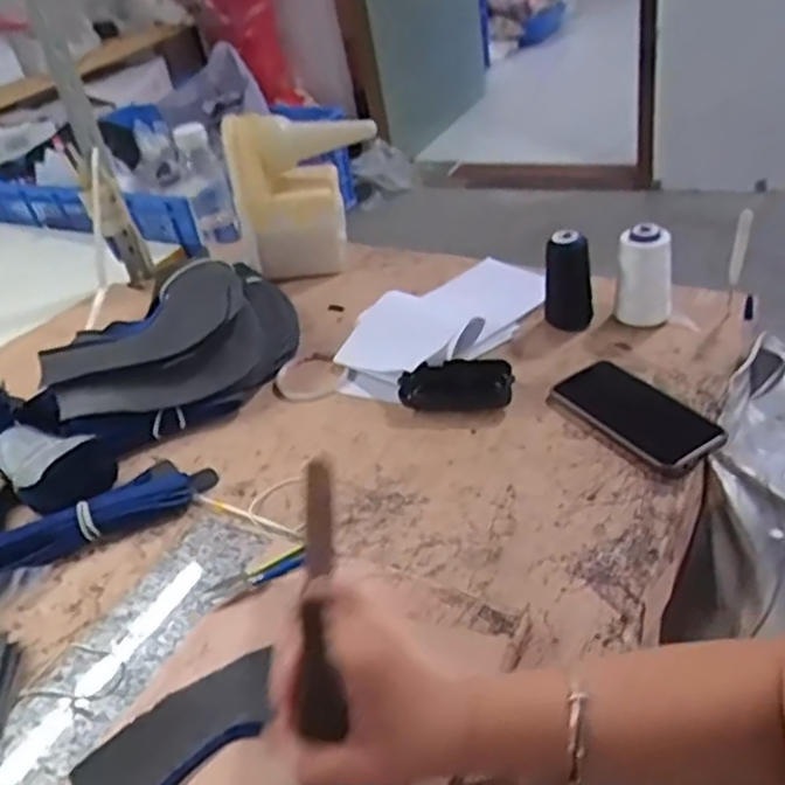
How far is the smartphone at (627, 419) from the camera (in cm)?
69.1
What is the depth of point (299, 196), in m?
0.948
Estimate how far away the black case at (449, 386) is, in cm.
75.6
